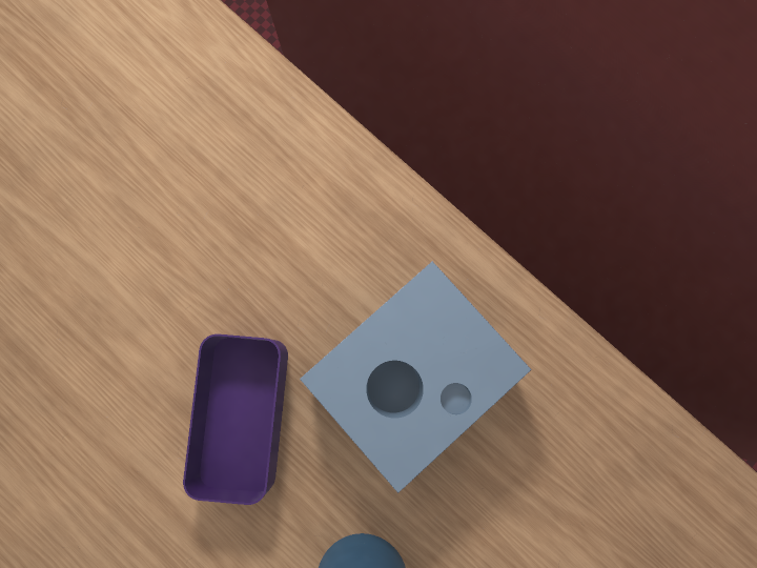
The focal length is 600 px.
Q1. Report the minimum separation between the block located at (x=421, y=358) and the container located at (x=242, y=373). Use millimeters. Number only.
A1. 23

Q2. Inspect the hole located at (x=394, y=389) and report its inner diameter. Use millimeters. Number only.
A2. 48

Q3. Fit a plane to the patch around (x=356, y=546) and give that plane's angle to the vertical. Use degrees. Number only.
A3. 1

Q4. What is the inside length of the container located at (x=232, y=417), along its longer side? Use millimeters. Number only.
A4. 141

